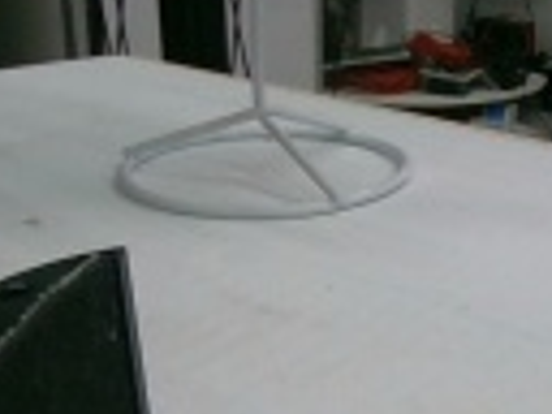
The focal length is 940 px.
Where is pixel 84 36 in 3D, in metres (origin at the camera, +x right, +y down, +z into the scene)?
(-0.434, -0.402, 2.396)

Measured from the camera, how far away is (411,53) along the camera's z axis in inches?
124.15

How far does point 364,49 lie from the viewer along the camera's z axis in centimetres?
328.1

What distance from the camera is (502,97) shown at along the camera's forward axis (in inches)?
119.67

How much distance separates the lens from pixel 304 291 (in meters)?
0.331

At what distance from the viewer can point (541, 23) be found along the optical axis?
3522 millimetres

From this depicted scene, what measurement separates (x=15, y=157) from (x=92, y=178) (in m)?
0.061

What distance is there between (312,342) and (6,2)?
2.415 metres

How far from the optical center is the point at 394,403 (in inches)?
10.06

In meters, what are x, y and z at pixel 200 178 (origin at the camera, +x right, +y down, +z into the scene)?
(-0.033, -0.013, 0.461)

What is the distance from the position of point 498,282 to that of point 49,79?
0.444 meters

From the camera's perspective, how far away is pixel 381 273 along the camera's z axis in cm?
34.1

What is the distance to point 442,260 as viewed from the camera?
0.350 m

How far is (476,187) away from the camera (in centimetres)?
43.6

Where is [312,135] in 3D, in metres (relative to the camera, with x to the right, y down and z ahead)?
(0.022, -0.039, 0.527)

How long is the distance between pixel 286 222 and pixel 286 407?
5.86 inches
